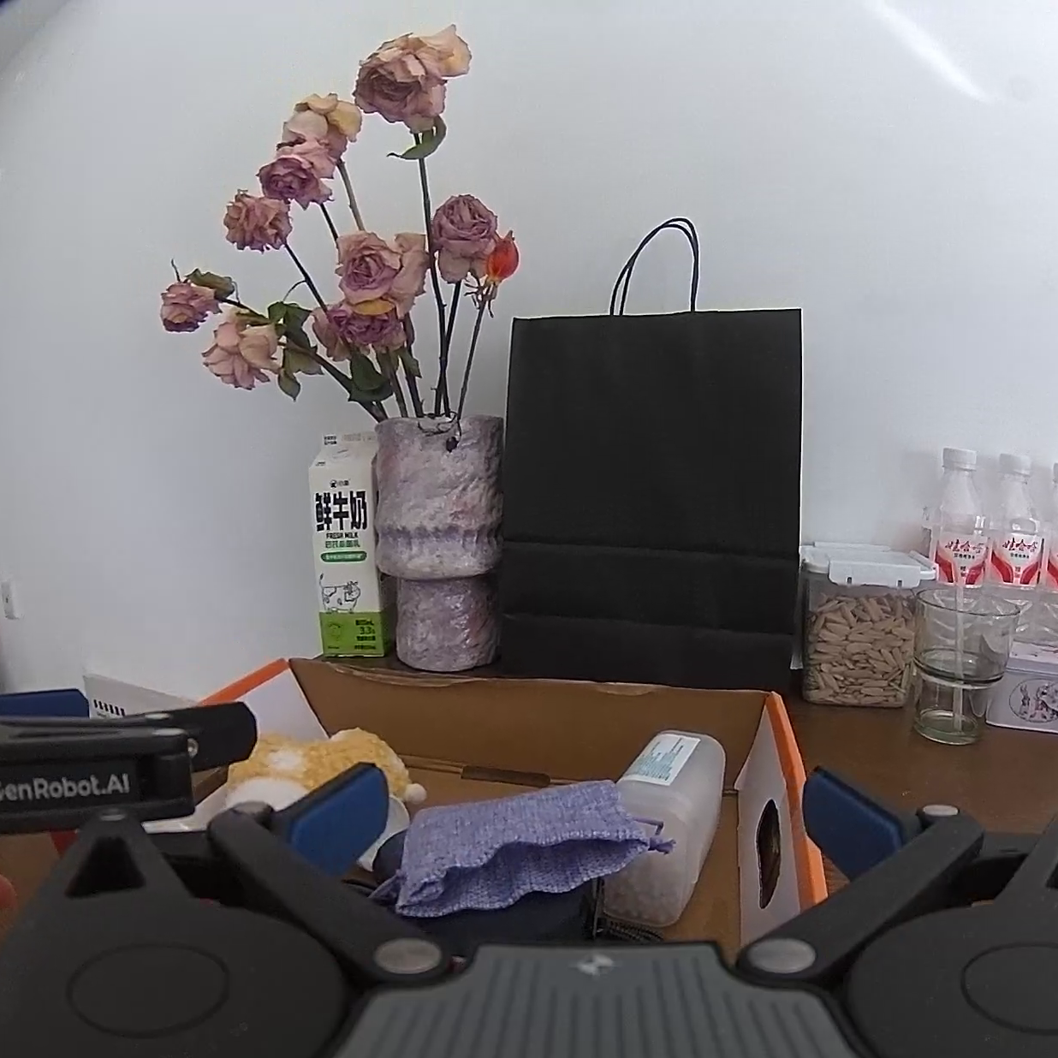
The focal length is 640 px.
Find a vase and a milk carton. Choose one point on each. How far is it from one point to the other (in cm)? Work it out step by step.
Vase: at (436, 515), depth ≈ 55.1 cm
Milk carton: at (356, 615), depth ≈ 63.0 cm
Offset in the image plane ≈ 14.0 cm
Depth offset = 63.0 − 55.1 = 7.9 cm
Distance = √(offset in the image plane² + depth offset²) = √(14.0² + 7.9²) = 16.1 cm
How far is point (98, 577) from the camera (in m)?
0.884
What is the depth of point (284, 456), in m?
0.717
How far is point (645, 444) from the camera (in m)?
0.509
